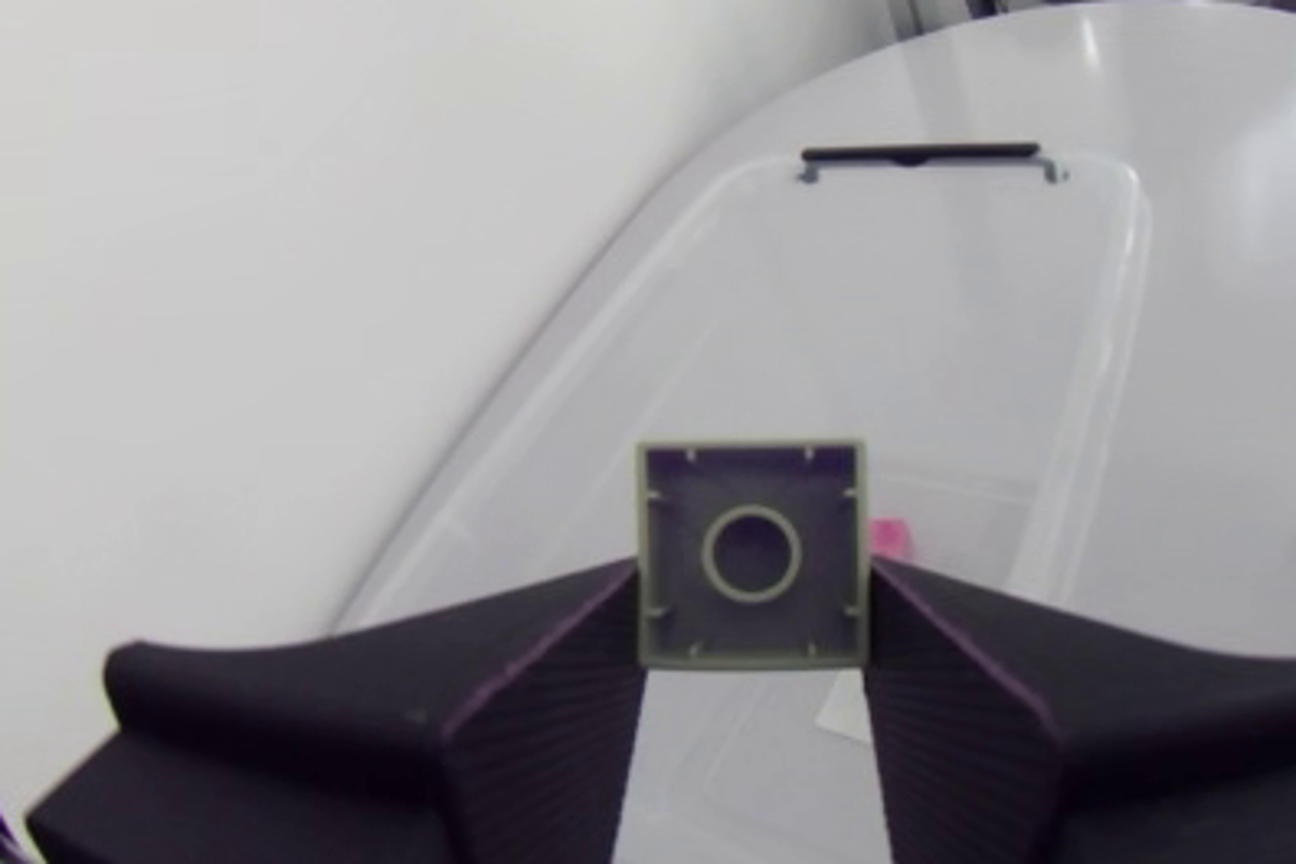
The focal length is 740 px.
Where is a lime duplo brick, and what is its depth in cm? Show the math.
Location: (754, 538)
Edges: (639, 556), (865, 556)
Size in the image = 865 - 639 = 226 px
Physical size: about 3.2 cm
Depth = focal length * physical size / size in the image = 740 * 3.2 / 226 = 10.5 cm
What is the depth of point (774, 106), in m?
0.844
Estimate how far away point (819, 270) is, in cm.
35.0
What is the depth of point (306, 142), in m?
0.443
